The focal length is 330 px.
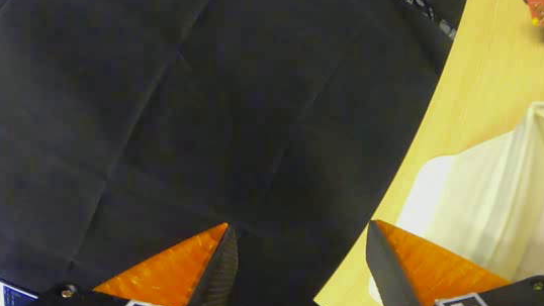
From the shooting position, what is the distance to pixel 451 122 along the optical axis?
449mm

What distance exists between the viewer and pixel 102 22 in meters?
0.548

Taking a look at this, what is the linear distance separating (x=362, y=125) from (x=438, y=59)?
16.18 inches

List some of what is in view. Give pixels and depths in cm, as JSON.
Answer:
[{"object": "wooden table", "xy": [502, 63], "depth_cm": 40.0}]

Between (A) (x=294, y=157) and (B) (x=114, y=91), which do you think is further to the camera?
(A) (x=294, y=157)

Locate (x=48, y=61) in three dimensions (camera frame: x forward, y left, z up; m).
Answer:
(0.522, 0.447, 0.180)

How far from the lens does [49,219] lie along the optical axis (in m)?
0.612

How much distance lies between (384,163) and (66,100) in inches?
34.08

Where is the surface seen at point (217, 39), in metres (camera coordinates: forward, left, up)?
(0.666, 0.120, 0.274)

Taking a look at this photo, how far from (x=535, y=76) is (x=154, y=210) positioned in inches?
30.75

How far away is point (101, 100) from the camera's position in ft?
1.965

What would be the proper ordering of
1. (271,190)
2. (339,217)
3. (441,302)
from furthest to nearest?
(339,217)
(271,190)
(441,302)

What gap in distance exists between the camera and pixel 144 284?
10.0cm

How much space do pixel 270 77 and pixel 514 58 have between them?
1.708 ft

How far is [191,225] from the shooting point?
77.1 centimetres

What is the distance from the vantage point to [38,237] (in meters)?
0.607

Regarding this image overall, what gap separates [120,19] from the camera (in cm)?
56.2

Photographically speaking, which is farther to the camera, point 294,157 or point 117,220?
point 294,157
